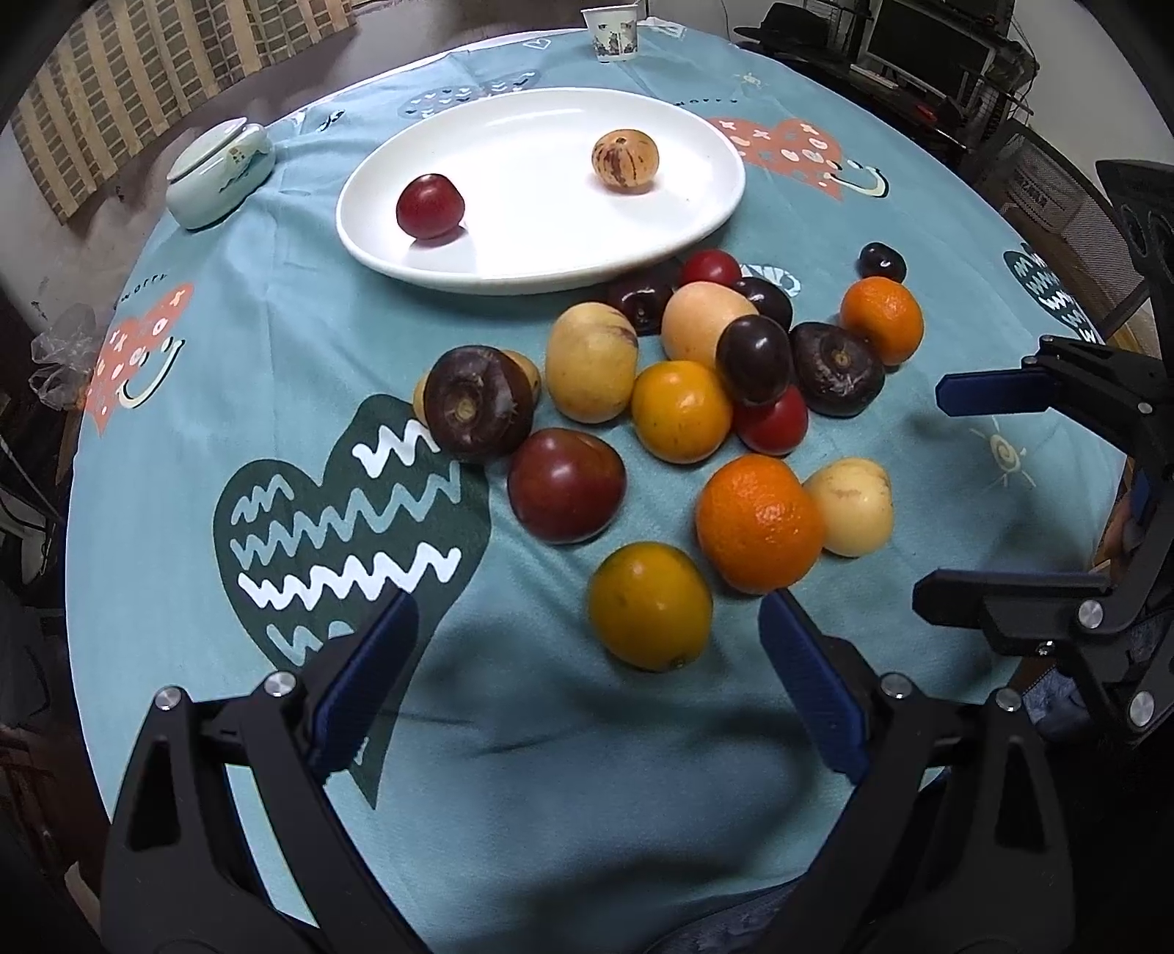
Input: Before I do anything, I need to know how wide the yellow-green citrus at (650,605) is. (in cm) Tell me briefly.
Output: The yellow-green citrus at (650,605) has a width of 3.8 cm.
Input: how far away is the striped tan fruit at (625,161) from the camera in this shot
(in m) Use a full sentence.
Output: The range from the camera to the striped tan fruit at (625,161) is 0.219 m.
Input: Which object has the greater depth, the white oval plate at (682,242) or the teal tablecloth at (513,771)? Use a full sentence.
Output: Between the white oval plate at (682,242) and the teal tablecloth at (513,771), the more distant from the lens is the white oval plate.
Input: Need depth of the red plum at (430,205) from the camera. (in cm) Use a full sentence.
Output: Measured from the camera, the red plum at (430,205) is 20.1 cm away.
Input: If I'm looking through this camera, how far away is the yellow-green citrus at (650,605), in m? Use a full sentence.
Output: The yellow-green citrus at (650,605) is at a depth of 0.121 m.
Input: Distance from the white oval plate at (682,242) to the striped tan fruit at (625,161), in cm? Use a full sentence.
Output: The 3D distance between the striped tan fruit at (625,161) and the white oval plate at (682,242) comes to 8.6 cm.
